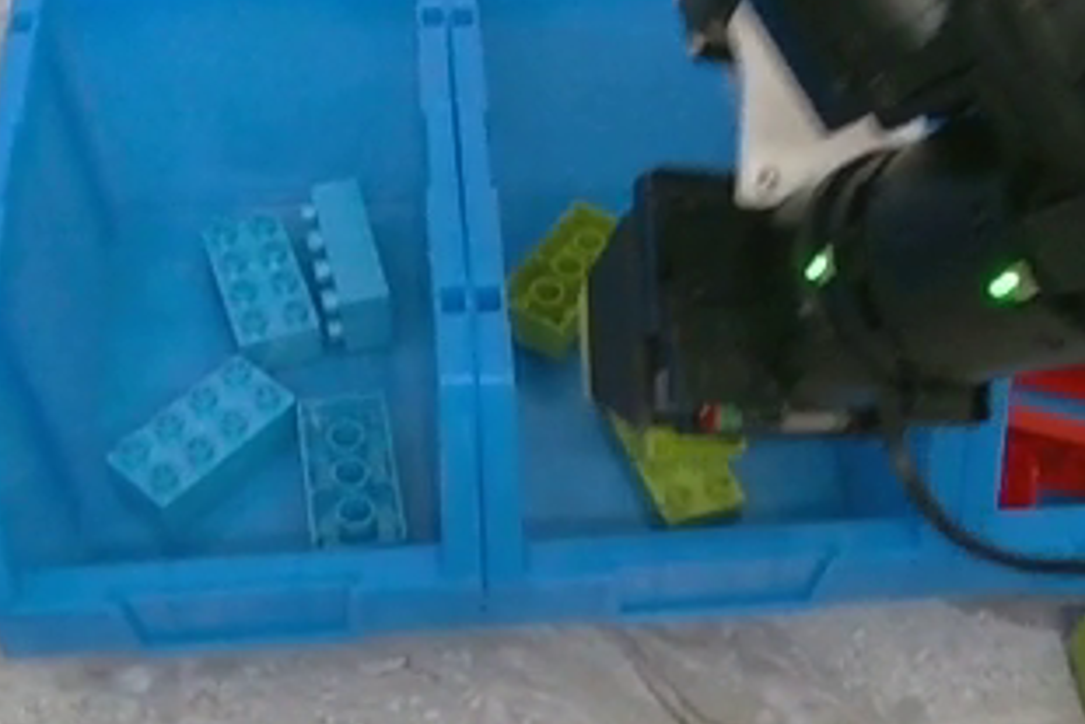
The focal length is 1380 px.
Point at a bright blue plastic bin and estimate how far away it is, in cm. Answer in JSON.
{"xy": [173, 92], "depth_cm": 52.3}
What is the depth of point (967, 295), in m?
0.27
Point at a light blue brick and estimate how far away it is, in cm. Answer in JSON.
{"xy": [351, 473], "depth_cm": 48.7}
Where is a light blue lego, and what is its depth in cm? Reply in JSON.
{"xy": [250, 250], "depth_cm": 53.6}
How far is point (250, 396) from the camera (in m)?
0.50
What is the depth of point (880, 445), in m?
0.48
